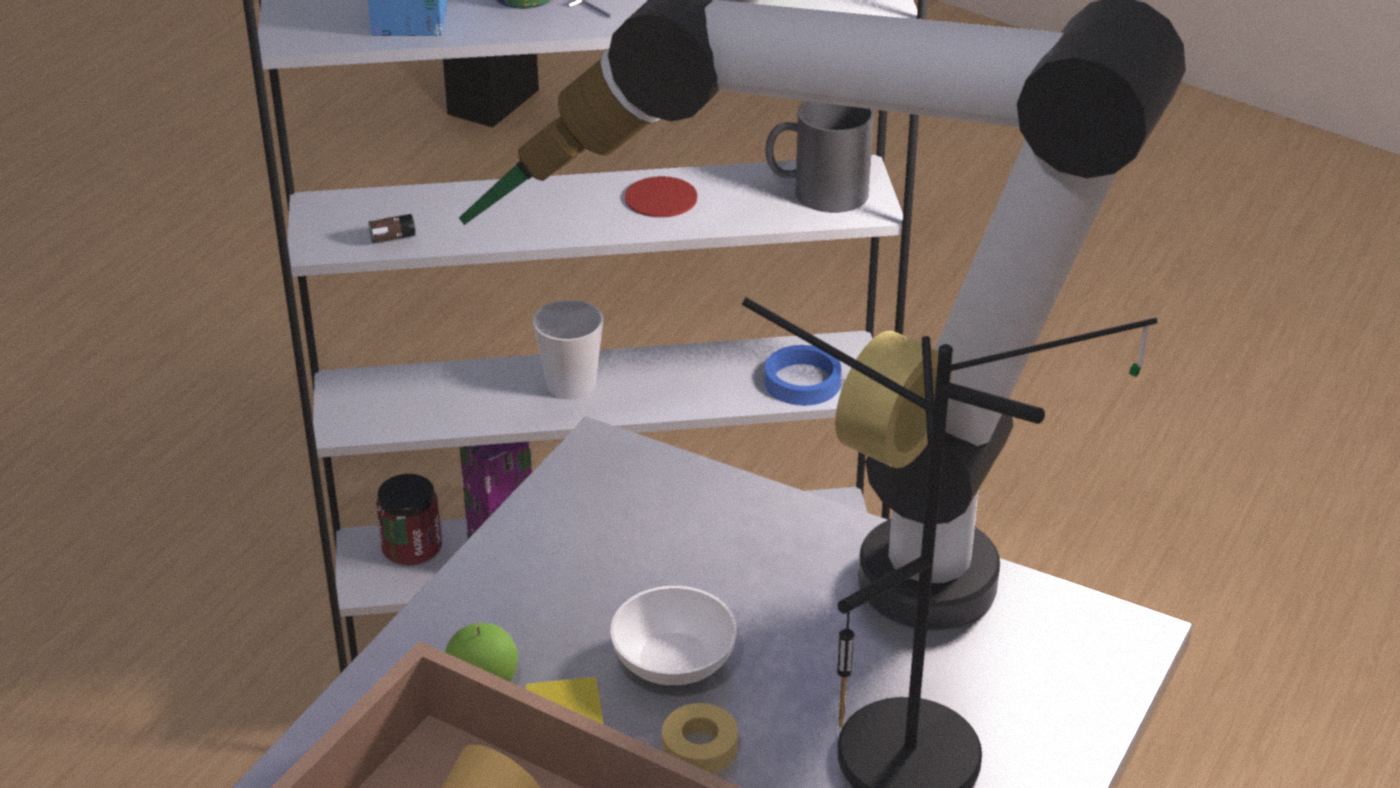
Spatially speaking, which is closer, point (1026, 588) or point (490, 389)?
point (1026, 588)

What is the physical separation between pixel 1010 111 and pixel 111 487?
81.94 inches

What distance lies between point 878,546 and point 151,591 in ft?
4.969

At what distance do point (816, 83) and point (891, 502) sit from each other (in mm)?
392

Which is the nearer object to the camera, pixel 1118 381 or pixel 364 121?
pixel 1118 381

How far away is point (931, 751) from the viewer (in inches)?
71.11

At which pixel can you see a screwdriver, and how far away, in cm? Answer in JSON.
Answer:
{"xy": [844, 666], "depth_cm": 161.3}

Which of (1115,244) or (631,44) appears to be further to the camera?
(1115,244)

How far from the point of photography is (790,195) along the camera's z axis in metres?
2.489

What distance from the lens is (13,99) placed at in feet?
14.092

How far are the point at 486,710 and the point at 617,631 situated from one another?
0.519 feet

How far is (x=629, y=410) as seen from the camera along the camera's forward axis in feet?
8.498

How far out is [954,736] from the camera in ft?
5.972

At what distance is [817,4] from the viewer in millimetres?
2306

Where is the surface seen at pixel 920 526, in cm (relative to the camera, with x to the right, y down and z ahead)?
(20.1, 12.1, 190.8)

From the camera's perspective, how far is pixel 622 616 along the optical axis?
1.914m

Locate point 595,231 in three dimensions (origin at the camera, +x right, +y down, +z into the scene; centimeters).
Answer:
(-12.1, -18.8, 242.7)

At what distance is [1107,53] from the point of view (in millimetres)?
1559
